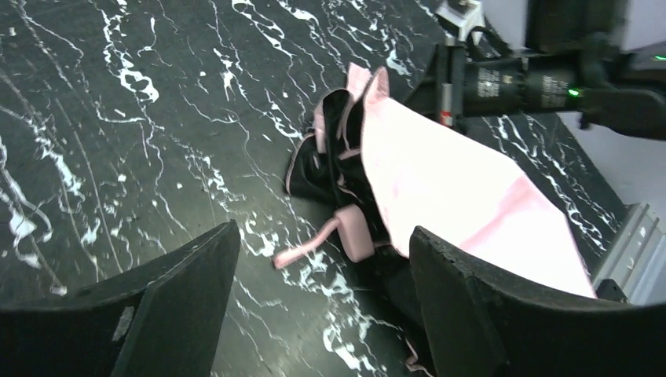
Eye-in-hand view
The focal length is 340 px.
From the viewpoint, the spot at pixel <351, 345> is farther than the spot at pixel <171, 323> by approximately 251 millimetres.
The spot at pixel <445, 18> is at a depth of 373 millimetres.
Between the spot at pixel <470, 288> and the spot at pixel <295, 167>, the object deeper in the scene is the spot at pixel <295, 167>.
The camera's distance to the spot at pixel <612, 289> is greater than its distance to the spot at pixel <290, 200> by 138 millimetres.
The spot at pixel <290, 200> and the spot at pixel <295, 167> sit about 37 millimetres from each other.
